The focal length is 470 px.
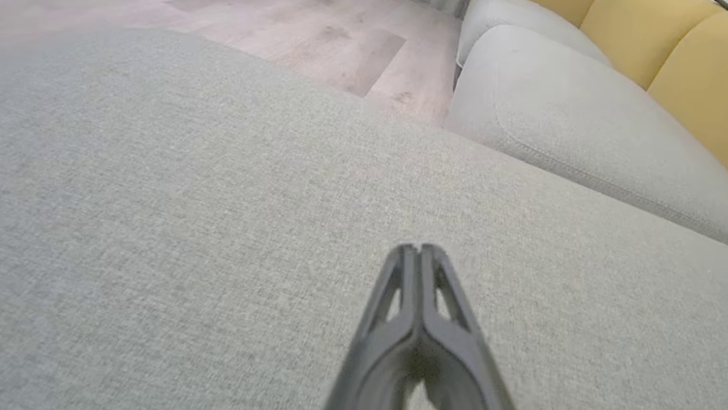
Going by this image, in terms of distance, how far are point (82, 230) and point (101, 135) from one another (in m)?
0.08

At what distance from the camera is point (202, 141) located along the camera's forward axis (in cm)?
29.3

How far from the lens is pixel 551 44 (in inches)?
50.46

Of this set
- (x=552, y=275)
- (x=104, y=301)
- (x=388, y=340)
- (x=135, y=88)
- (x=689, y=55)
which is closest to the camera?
(x=388, y=340)

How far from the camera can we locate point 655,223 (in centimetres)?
42.1

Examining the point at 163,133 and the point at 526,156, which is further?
the point at 526,156

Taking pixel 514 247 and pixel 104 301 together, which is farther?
pixel 514 247

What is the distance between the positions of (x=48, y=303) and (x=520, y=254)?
237mm

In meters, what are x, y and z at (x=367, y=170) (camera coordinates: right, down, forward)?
(0.003, -0.023, 0.320)

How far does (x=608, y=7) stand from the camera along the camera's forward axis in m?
2.14

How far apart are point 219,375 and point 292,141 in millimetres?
182

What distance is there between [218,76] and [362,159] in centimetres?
14.6

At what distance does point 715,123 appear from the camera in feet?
3.45

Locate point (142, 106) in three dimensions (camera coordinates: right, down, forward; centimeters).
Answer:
(-13.7, -6.1, 31.1)

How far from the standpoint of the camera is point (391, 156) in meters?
0.35

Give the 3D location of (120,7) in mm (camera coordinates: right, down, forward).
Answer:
(-697, -569, 1440)

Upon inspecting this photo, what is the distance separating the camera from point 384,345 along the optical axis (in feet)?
0.24

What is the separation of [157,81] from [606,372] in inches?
13.35

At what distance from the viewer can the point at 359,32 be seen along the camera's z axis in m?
2.09

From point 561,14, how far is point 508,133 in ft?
7.25

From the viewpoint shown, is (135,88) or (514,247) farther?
(135,88)

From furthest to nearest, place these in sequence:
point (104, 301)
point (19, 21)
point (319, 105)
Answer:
point (19, 21)
point (319, 105)
point (104, 301)

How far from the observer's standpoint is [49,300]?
0.597 feet
